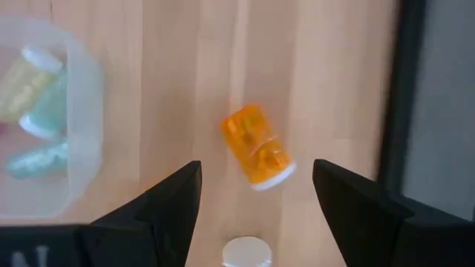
Input: If this photo were turned upside down, which would then appear lower in it: the yellowish bottle at (35, 69) or the orange medicine bottle at (268, 165)?
Output: the yellowish bottle
Input: Asked to hand over the left-hand one of the two as seen in the picture, which would you give, the yellowish bottle at (35, 69) or the orange medicine bottle at (268, 165)?
Output: the yellowish bottle
Input: Suppose someone exchanges the positions of the orange medicine bottle at (268, 165) and the yellowish bottle at (35, 69); where would the orange medicine bottle at (268, 165) sit relative to the yellowish bottle at (35, 69) in the photo, left or right?
Output: left
Input: Sliding a ruler held flat across the picture from its bottom edge upward, which of the yellowish bottle at (35, 69) or the orange medicine bottle at (268, 165) does the ruler reach first?
Output: the orange medicine bottle
